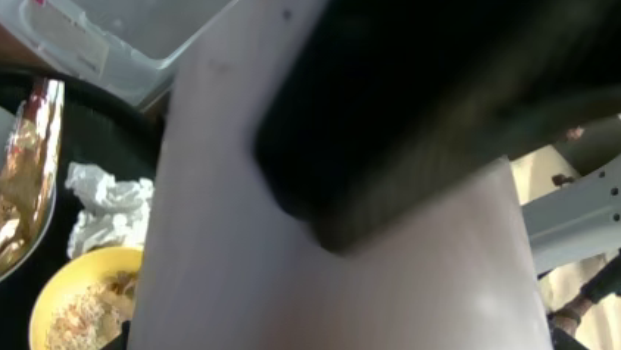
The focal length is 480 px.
Between the spot at (47, 213) and the spot at (580, 324), which is at greater depth?
The spot at (580, 324).
Need depth of the pink cup seen at (317, 306) from the camera.
6.5 centimeters.
Which one is closer to the lens, the spot at (515, 325) or the spot at (118, 209), in this image?
The spot at (515, 325).
Estimate the distance from the camera to the spot at (598, 87).
6.3 centimeters.
What's the camera depth reading for the spot at (177, 300)?
7.2 centimeters.
What distance separates the spot at (43, 227) from the camera?
41.2 centimeters.
